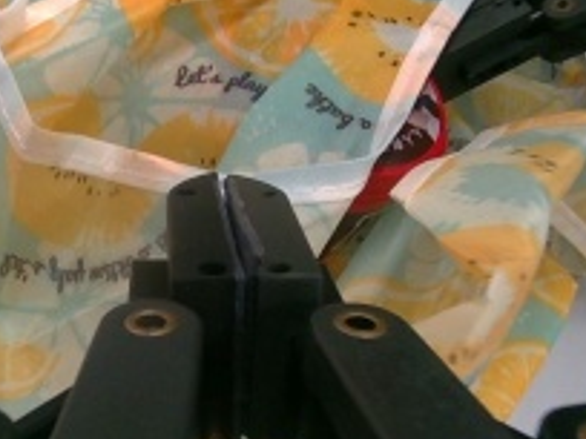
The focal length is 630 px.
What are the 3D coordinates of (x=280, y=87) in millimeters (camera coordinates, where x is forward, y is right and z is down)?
(154, -4, -32)

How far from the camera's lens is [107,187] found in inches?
5.23

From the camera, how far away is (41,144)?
128mm

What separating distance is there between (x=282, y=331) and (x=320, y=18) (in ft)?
0.36

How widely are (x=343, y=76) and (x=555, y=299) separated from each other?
106mm

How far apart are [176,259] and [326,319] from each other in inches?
0.90

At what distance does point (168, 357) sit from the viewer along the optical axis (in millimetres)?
69

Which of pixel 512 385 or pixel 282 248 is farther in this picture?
pixel 512 385

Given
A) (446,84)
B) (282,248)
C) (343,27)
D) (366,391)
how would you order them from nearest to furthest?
1. (366,391)
2. (282,248)
3. (343,27)
4. (446,84)

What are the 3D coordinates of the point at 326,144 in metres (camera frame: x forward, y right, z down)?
(0.145, 0.007, -0.017)

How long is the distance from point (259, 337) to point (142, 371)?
0.90 inches

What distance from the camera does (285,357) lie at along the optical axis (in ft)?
0.28

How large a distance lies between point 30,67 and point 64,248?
0.140 feet

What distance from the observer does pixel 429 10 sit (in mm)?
179

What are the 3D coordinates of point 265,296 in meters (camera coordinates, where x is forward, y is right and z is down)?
(0.084, -0.004, 0.010)

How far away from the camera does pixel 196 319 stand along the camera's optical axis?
0.08 metres

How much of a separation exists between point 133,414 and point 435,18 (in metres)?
0.15

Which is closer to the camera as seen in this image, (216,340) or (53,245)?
(216,340)

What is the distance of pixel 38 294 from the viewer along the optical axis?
0.14m

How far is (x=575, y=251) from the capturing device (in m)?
0.24

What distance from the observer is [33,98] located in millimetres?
135

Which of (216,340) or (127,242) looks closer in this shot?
(216,340)

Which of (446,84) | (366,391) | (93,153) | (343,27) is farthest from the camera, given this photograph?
(446,84)
